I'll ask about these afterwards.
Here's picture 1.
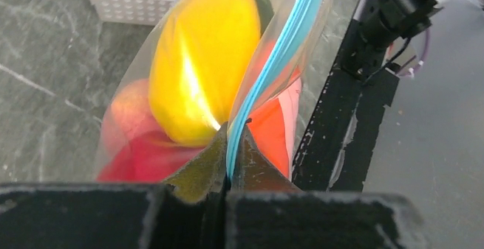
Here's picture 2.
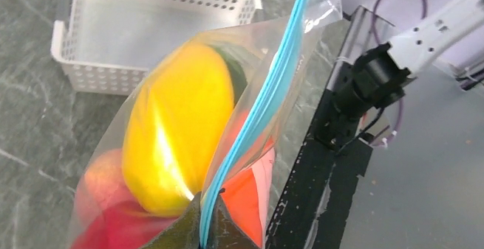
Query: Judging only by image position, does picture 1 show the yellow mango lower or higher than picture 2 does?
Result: Higher
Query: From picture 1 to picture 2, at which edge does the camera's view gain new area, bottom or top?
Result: Top
